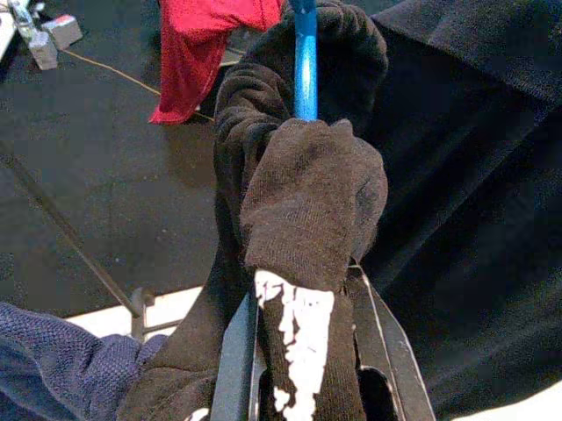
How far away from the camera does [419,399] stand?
6.1 cm

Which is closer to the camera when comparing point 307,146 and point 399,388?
point 399,388

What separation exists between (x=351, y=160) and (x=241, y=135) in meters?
0.055

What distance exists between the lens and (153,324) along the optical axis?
0.883m

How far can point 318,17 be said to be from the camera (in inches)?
5.74

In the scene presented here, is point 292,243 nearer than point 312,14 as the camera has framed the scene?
Yes

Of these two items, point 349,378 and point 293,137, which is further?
point 293,137

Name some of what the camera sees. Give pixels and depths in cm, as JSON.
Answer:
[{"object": "dark brown garment", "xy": [308, 201], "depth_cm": 7.7}]

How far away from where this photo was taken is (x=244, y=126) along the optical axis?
0.428 feet

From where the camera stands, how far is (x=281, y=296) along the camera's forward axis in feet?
0.220

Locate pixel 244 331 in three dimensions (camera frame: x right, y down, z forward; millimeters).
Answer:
(-7, 23, 67)

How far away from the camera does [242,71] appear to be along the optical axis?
0.496ft

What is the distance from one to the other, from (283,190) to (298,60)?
0.071 meters

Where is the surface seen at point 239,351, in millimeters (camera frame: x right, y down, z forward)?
(-8, 26, 66)

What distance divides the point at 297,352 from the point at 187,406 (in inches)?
1.59

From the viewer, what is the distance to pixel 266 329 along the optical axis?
66 mm

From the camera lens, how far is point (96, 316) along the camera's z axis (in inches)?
35.05
